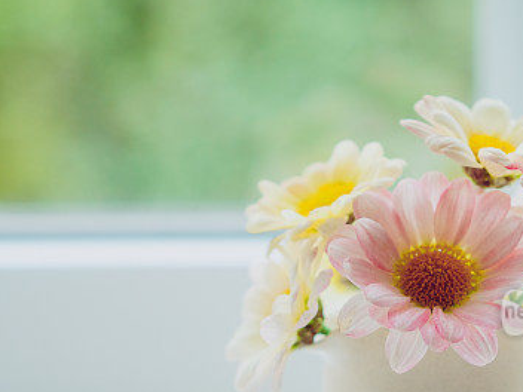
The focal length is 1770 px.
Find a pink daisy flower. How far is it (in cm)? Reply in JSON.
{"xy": [433, 266], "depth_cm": 47.7}
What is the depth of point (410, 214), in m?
0.481
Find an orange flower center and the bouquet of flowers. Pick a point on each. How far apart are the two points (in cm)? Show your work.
Orange flower center: pixel (436, 275), depth ≈ 47.7 cm
Bouquet of flowers: pixel (437, 242), depth ≈ 48.1 cm
Gap in the image plane ≈ 0.9 cm
Depth gap = 48.1 - 47.7 = 0.4 cm
Total distance = √(gap in the image plane² + depth gap²) = √(0.9² + 0.4²) = 1.0 cm
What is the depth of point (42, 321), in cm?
70.2
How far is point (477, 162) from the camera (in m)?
0.493
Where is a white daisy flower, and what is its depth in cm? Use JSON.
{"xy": [483, 137], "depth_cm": 50.7}
